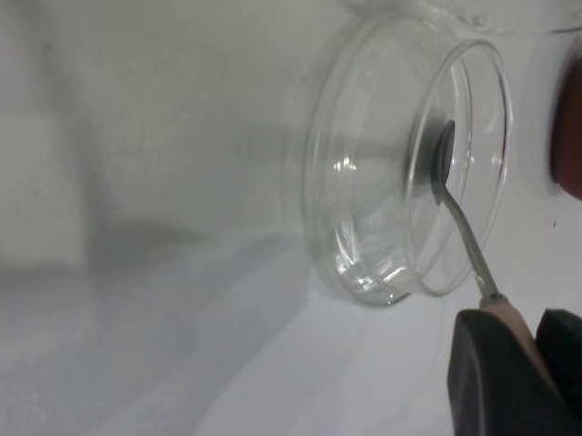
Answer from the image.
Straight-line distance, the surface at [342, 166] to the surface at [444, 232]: 87 mm.
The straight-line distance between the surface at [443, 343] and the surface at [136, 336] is 181 mm.
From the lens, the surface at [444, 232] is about 238 mm away.
